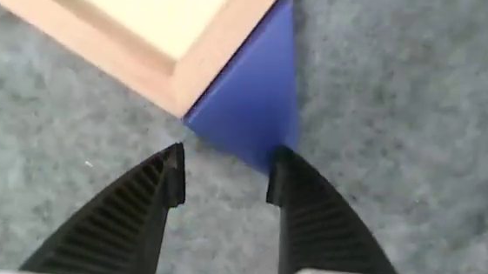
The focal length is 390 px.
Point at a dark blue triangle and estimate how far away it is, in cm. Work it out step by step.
Pixel: (253, 103)
Edge pixels: (232, 57), (297, 109)
Apparent size = sqrt((297 - 232)^2 + (109 - 57)^2) = 83 px
Physical size ≈ 2.4 cm
Distance = focal length * physical size / apparent size = 390 * 2.4 / 83 = 11.3 cm
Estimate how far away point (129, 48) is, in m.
0.107
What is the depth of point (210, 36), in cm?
10.4
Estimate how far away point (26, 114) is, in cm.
12.4
